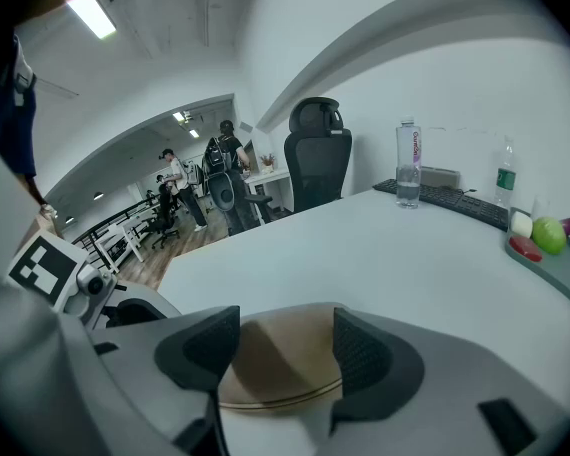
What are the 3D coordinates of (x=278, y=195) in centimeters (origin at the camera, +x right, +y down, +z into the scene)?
(-11.3, -56.0, 255.6)

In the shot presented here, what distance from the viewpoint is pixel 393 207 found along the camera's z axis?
362 mm

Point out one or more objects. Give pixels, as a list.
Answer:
- case (280, 359)

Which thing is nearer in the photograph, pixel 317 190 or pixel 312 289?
pixel 312 289

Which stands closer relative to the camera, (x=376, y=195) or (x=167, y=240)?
(x=376, y=195)

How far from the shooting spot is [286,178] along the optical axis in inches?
81.95

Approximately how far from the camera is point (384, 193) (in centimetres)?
46.6

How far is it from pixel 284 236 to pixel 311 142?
49.5 cm

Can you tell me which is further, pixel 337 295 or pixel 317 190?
pixel 317 190

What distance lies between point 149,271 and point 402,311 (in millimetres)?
2908

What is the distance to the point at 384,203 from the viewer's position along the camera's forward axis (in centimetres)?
39.5

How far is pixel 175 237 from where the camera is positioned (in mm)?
2899

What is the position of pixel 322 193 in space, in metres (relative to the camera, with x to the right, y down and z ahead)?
(0.210, -0.195, 0.822)

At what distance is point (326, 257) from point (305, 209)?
56.9 cm

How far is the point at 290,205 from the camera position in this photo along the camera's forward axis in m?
2.36

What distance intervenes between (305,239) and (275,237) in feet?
0.24

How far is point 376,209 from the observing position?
36.9 centimetres

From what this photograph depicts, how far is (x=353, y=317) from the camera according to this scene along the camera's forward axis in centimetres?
6.9
